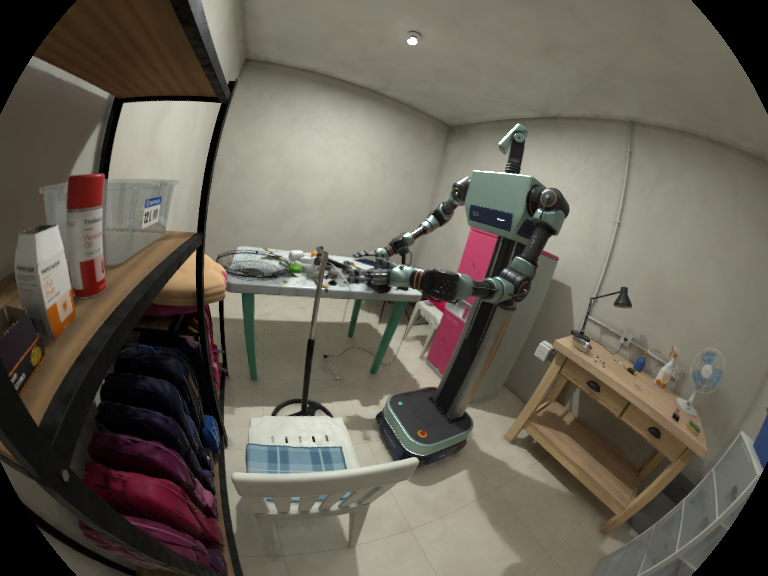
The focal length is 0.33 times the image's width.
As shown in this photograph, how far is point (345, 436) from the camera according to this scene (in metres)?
0.823

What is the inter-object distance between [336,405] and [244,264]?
1.057 metres

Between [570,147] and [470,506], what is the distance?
2707mm

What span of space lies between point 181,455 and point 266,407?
866mm

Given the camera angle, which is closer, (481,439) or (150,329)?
(150,329)

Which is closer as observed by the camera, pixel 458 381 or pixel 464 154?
pixel 458 381

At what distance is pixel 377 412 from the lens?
1531 millimetres

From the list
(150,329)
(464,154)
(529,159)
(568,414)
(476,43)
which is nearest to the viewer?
(150,329)

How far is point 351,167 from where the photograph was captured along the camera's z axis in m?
2.626

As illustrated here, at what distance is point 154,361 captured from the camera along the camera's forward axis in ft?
1.811

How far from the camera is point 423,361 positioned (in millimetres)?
2262

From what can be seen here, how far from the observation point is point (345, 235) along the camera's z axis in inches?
115.26

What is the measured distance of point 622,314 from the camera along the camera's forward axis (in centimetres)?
122.9

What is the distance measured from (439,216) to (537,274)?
31.47 inches

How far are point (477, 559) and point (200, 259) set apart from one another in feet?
5.510

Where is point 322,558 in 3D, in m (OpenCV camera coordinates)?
(-0.246, 1.083, 0.576)

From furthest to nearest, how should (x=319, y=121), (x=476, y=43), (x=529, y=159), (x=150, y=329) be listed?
1. (x=319, y=121)
2. (x=529, y=159)
3. (x=476, y=43)
4. (x=150, y=329)

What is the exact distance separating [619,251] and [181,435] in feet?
8.282

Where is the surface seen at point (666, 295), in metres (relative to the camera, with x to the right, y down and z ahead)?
(1.872, 0.050, 0.923)

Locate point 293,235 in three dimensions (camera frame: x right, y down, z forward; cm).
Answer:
(-100.4, -58.2, 265.5)

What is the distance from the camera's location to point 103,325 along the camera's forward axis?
0.548ft

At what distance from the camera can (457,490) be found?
1.030 metres

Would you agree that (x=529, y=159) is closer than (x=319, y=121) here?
Yes
